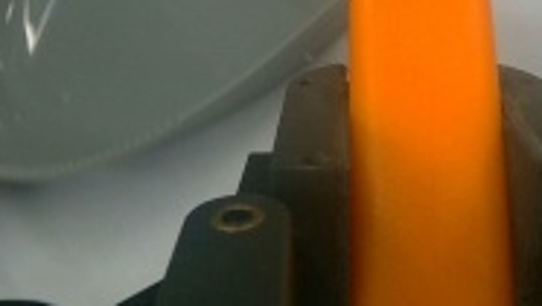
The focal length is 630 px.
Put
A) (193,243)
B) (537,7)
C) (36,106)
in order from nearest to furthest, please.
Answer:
1. (193,243)
2. (537,7)
3. (36,106)

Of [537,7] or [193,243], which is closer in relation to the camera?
[193,243]

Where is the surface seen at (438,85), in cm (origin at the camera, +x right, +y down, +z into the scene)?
(2.0, -0.8, 7.5)

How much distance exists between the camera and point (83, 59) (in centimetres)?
25.6

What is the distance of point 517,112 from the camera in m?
0.086

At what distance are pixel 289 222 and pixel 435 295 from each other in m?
0.023

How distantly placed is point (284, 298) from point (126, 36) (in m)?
0.205

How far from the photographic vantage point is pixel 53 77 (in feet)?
0.849

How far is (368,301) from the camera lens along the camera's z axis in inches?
3.29

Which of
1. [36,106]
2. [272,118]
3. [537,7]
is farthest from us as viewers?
[36,106]

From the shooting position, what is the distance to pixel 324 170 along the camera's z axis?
0.250ft

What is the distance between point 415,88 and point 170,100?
6.49 inches

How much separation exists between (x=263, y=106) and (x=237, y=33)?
0.108ft

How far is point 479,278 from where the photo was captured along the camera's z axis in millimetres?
81

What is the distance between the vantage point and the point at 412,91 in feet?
0.245

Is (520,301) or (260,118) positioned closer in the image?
(520,301)

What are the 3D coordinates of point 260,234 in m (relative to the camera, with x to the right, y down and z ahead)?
(-0.001, 0.009, 0.072)

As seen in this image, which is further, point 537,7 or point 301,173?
point 537,7

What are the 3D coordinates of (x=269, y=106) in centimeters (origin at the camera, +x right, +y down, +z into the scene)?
(0.0, -1.5, 21.0)

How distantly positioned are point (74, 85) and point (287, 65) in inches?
3.70

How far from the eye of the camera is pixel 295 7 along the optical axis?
21.9cm

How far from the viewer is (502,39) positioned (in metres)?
0.184
